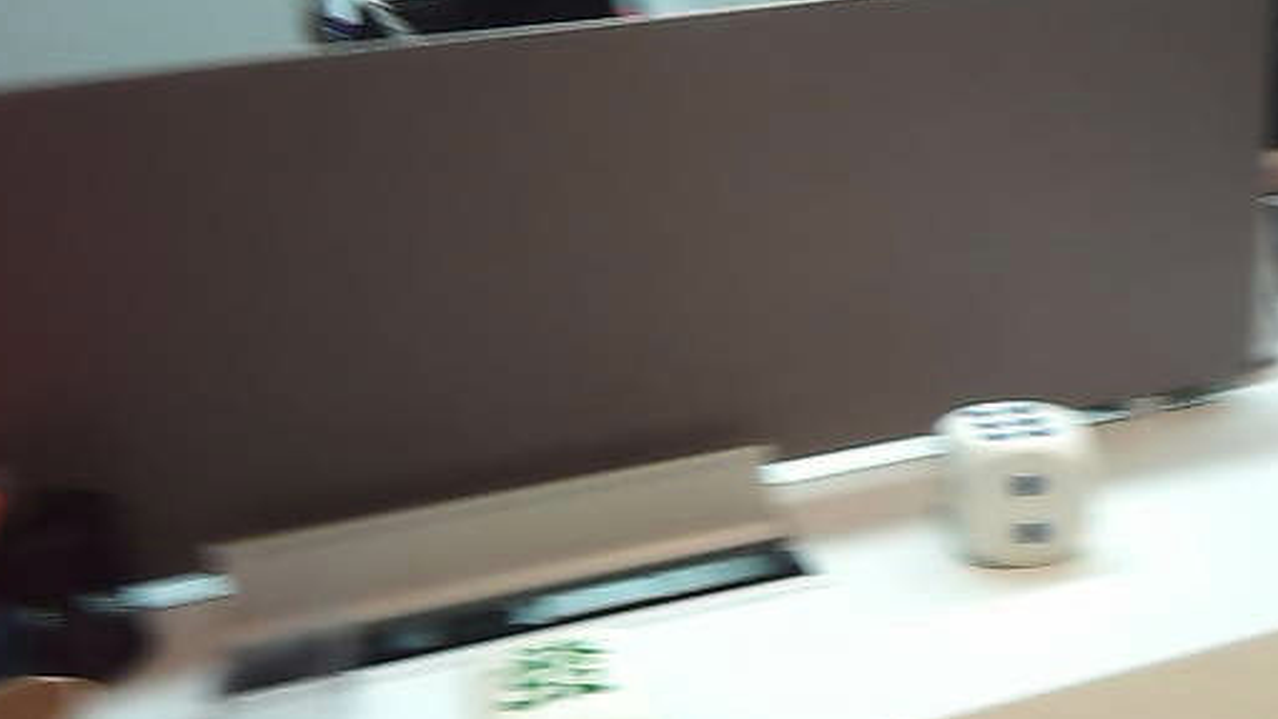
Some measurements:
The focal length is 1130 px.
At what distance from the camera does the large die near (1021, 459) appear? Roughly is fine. 682mm
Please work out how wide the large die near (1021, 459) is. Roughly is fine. 89mm
